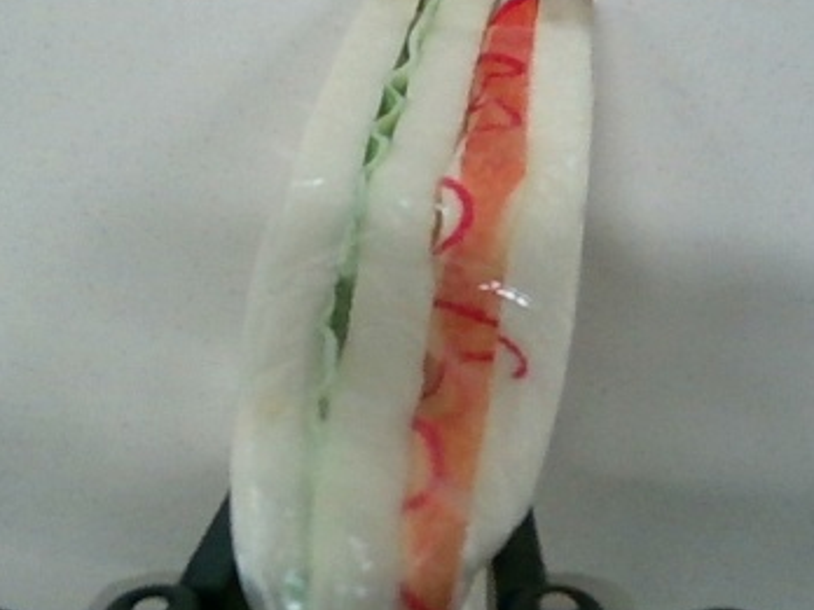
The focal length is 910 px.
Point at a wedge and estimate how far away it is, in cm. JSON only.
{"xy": [410, 370], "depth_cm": 12.8}
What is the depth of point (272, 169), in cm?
20.0
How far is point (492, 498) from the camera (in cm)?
12.5
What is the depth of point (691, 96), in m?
0.197
